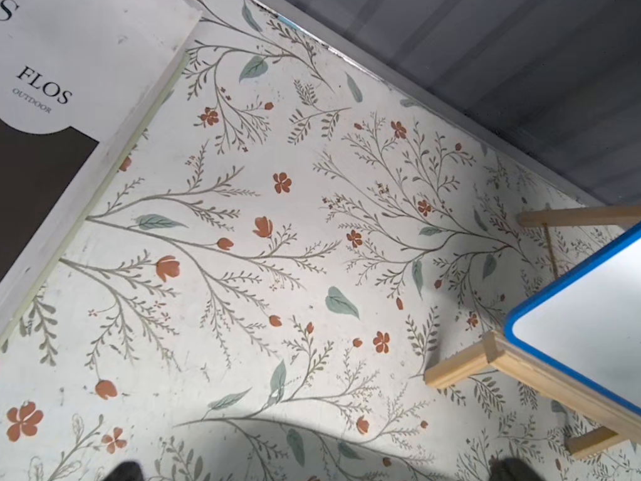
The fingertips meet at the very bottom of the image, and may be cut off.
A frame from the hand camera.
The wooden easel @ 493,353 sits on which side of the fingers, left or right?

right

find the forward offset of the wooden easel @ 493,353 from the fingertips along the approach axis

15.0 centimetres

